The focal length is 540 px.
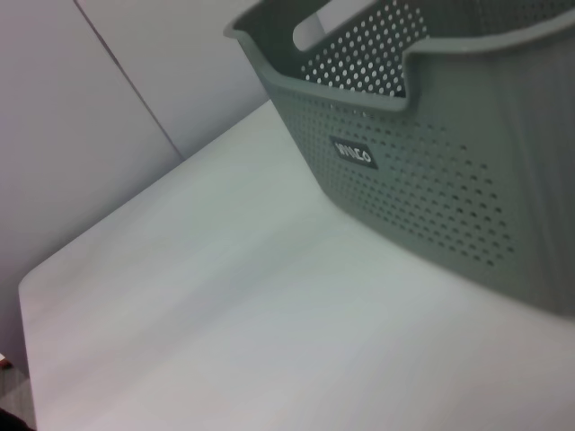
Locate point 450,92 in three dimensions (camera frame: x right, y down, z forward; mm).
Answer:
(78, -63, 272)

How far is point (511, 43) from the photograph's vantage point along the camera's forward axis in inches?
8.95

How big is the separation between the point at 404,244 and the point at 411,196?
0.265ft

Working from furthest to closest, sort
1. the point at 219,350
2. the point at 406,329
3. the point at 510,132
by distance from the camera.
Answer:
the point at 219,350, the point at 406,329, the point at 510,132

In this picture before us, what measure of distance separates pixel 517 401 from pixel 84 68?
674 millimetres

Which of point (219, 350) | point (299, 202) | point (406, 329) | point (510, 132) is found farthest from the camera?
point (299, 202)

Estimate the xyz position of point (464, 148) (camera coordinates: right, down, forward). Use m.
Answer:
(0.093, -0.038, 0.298)

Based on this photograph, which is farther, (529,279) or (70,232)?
(70,232)

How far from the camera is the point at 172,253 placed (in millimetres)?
644

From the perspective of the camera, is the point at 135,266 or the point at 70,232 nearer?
the point at 135,266

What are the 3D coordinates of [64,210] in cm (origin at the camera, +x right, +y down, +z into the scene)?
(-33.5, -1.1, 80.3)

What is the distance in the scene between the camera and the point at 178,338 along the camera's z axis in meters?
0.516

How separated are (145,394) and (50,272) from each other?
36.6 cm

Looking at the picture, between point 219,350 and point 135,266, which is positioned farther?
point 135,266

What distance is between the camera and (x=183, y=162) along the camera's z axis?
0.853 m

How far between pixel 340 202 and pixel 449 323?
18.0cm

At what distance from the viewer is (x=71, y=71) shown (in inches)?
29.19

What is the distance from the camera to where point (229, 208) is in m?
0.664

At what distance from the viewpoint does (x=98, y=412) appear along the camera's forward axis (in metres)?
0.489

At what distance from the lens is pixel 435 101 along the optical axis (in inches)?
11.22

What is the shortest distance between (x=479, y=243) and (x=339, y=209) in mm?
220

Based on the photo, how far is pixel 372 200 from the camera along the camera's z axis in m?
0.441

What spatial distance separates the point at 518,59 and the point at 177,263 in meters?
0.469
